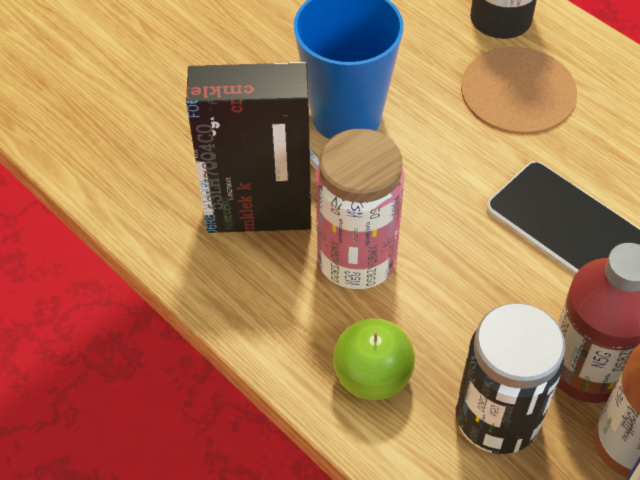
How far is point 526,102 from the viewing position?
957 millimetres

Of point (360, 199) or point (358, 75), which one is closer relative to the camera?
point (360, 199)

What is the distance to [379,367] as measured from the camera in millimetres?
753

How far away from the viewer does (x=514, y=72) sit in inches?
38.52

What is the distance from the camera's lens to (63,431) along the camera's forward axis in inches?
59.16

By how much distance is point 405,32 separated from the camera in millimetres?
1015

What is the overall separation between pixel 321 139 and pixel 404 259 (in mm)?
145

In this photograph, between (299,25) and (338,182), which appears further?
(299,25)

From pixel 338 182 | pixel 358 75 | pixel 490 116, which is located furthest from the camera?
pixel 490 116

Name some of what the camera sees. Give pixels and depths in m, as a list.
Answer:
- box (251, 145): 0.791 m
- phone (559, 217): 0.878 m

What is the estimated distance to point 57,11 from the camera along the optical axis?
1035mm

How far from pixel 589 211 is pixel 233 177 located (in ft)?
0.977

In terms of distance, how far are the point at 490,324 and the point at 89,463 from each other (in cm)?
92.7

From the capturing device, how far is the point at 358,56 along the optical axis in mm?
938

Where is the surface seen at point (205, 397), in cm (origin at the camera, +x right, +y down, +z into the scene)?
(-16.5, 22.7, 153.2)

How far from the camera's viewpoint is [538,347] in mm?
686

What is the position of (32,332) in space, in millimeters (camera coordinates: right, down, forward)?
(-432, 139, 1595)

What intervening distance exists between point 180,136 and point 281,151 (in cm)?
17.4
